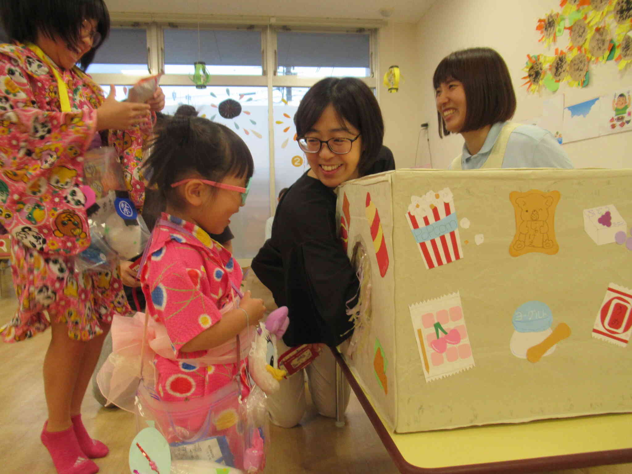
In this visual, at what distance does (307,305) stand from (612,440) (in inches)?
24.2

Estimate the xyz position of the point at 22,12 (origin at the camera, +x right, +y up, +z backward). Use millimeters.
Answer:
(-638, 489, -884)

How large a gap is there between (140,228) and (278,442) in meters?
0.80

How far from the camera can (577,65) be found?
2.23 metres

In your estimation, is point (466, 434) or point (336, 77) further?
point (336, 77)

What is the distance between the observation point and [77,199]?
2.96ft

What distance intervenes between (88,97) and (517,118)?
9.05ft

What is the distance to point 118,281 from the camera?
1.09 m

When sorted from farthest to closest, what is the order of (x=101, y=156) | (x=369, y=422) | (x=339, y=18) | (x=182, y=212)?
1. (x=339, y=18)
2. (x=369, y=422)
3. (x=101, y=156)
4. (x=182, y=212)

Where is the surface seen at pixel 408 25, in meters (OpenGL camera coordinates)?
(1.05, 2.40, -4.62)

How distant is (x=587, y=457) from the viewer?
531 mm

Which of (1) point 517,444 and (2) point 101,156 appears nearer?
(1) point 517,444

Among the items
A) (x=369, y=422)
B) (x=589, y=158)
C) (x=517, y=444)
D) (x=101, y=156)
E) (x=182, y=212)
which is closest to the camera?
(x=517, y=444)

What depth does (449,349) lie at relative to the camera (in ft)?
1.91

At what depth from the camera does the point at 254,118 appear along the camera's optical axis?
15.2ft

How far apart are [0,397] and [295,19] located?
4225 mm

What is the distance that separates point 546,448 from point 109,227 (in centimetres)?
95

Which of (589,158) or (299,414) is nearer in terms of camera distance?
(299,414)

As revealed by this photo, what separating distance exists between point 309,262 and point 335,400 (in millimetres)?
764

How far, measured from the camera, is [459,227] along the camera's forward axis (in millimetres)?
569

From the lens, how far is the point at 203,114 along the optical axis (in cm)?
91

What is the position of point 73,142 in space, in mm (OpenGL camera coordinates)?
(-523, 203, -877)

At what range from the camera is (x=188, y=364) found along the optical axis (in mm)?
743
